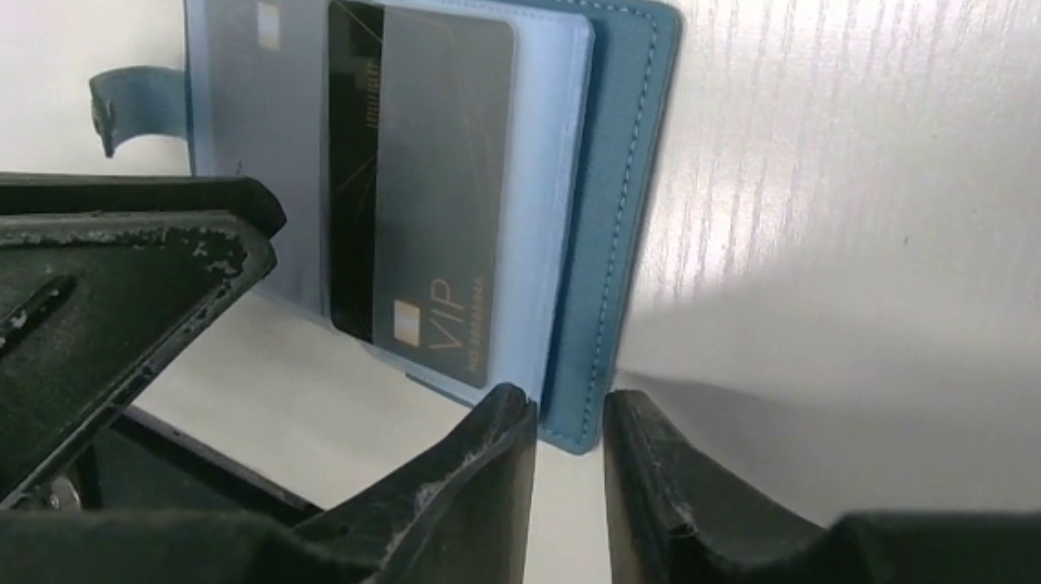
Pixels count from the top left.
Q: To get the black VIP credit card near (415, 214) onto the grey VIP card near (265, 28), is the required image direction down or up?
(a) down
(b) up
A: (b) up
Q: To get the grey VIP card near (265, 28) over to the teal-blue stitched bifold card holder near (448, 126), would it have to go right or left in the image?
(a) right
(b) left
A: (a) right
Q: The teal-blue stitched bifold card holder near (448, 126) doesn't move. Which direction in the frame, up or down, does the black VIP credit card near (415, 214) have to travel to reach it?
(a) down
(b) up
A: (b) up
